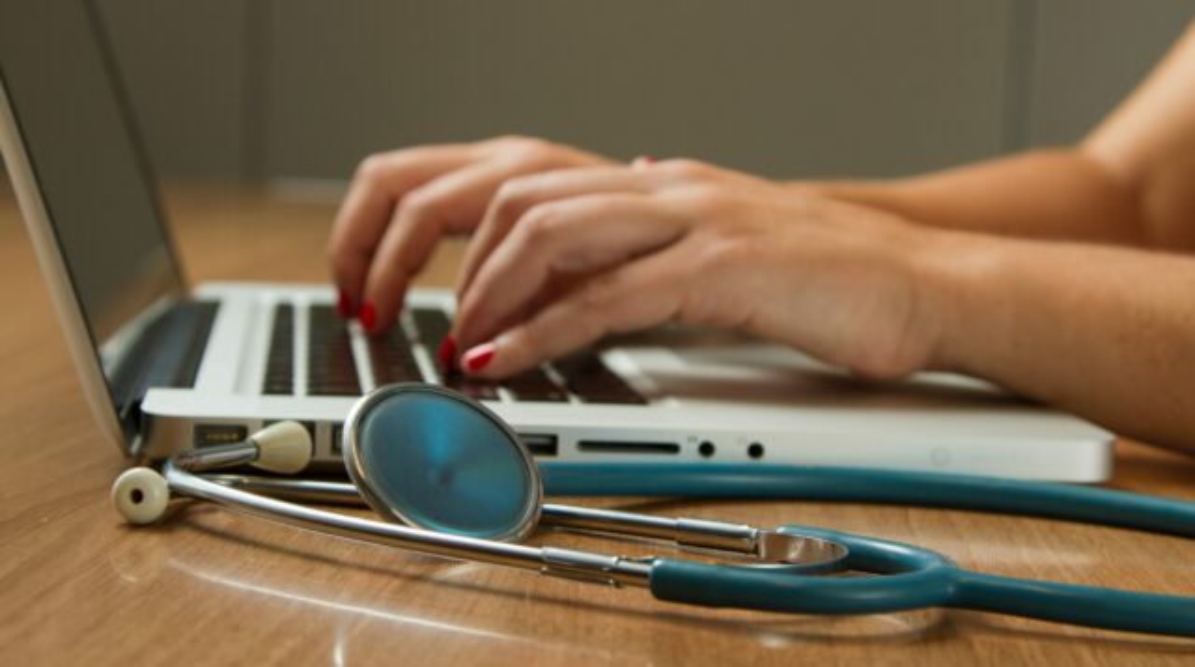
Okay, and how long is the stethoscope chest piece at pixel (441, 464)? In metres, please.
0.044 m
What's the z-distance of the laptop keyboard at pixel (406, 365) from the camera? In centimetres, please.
70.0 cm
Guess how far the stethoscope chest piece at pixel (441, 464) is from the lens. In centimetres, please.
52.4 cm
